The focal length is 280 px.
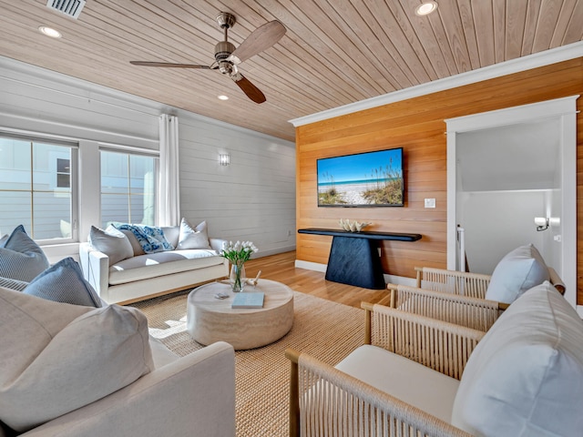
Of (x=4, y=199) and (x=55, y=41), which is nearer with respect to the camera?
(x=55, y=41)

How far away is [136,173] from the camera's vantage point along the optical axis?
419cm

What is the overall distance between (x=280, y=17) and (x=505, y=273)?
7.88 feet

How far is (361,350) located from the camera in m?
1.38

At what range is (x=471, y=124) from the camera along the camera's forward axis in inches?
127

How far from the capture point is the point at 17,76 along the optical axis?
3.07 meters

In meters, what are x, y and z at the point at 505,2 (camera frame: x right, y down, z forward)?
(1.58, -1.60, 2.05)

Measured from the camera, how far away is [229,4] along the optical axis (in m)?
2.08

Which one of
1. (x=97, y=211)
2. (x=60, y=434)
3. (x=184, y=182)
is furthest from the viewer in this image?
(x=184, y=182)

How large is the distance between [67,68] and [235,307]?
3.31m

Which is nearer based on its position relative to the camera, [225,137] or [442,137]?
[442,137]

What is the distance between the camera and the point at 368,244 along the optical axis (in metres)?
3.82

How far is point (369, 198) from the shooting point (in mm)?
4062

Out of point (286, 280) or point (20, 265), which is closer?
point (20, 265)

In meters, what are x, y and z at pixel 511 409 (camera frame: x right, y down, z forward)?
(0.49, 0.42, 0.62)

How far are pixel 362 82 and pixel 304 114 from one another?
53.9 inches

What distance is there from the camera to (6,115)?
119 inches

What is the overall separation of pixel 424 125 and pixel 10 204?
503 centimetres

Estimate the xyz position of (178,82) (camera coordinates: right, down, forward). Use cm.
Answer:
(-137, -166, 339)

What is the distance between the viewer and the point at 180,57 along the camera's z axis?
9.37ft

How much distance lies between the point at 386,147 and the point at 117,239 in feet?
11.9

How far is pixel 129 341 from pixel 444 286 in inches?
91.3

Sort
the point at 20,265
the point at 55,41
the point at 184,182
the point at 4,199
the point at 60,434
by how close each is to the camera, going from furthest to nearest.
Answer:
the point at 184,182 > the point at 4,199 > the point at 55,41 > the point at 20,265 > the point at 60,434
